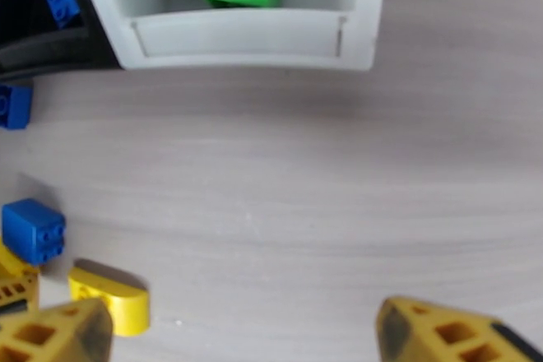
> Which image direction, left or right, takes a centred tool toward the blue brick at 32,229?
left
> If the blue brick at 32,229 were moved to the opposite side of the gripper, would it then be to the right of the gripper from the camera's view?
yes
